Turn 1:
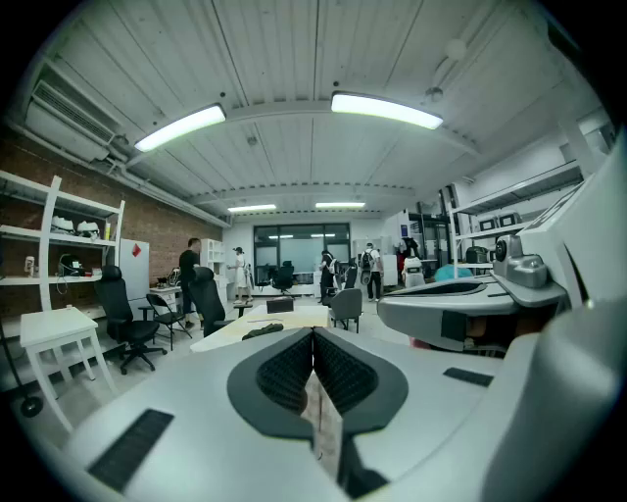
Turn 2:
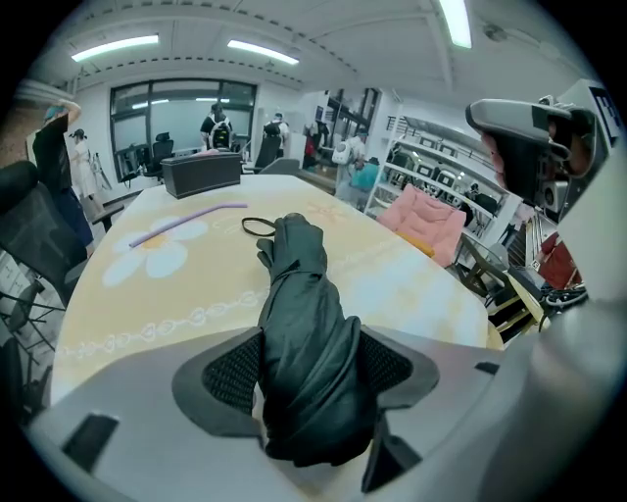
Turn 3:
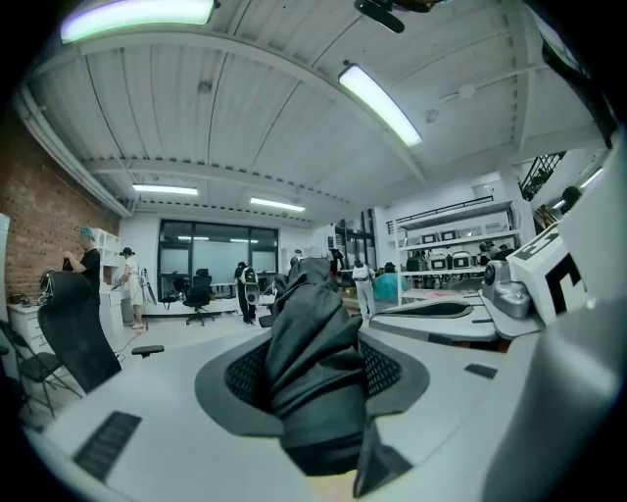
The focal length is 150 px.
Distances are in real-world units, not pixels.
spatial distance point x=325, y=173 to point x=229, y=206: 2.82 metres.
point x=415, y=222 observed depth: 2.28 metres.
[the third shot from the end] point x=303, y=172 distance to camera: 2.77 metres.
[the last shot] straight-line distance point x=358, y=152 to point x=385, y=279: 2.96 metres.
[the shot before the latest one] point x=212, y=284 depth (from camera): 0.14 metres.
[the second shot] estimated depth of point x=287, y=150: 3.80 metres.
